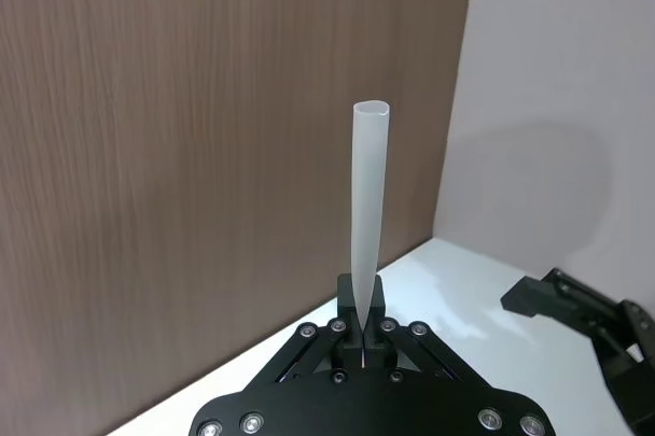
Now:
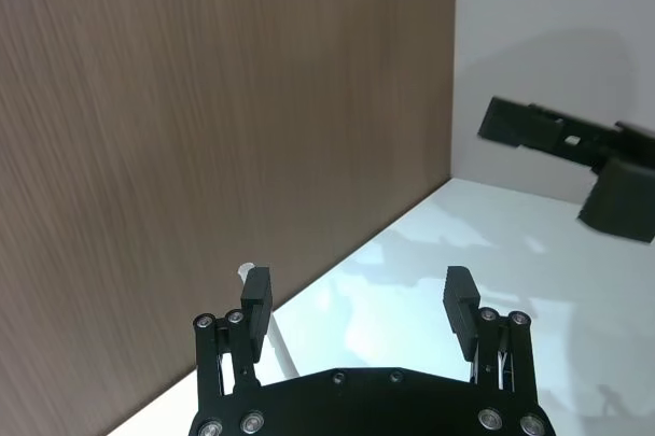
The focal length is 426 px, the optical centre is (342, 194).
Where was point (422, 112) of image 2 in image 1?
[414, 173]
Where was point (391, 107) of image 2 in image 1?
[386, 166]
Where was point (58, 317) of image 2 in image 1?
[40, 336]
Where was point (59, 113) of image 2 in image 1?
[83, 143]
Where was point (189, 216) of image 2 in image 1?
[182, 250]
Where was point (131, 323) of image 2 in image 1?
[109, 349]
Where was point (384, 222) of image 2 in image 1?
hidden
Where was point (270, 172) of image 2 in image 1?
[265, 216]
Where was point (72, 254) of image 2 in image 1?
[67, 276]
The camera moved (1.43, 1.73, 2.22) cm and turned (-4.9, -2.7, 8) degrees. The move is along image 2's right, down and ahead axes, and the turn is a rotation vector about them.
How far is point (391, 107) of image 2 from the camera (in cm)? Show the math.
In image 1: (386, 166)
Lens distortion: small
With the camera's turn undone = (386, 166) rotated by (4.9, 2.7, -8) degrees = (400, 122)
Parallax in y = 122 - 107 = 15 px
Pixels from centre = 122 - 194 = -72 px
Depth = (focal length * move down - pixels from centre * move ahead) / parallax = (426 * 1.73 - (-72) * 2.22) / 15 = (736.98 - (-159.84)) / 15 = 896.82 / 15 = 59.8 cm
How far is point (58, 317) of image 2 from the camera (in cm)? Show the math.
In image 1: (40, 336)
Lens distortion: small
With the camera's turn undone = (40, 336) rotated by (4.9, 2.7, -8) degrees = (96, 330)
Parallax in x = 96 - 58 = 38 px
Pixels from centre = 96 - 342 = -246 px
Depth = (focal length * move right - pixels from centre * move ahead) / parallax = (426 * 1.43 - (-246) * 2.22) / 38 = (609.18 - (-546.12)) / 38 = 1155.3 / 38 = 30.4 cm
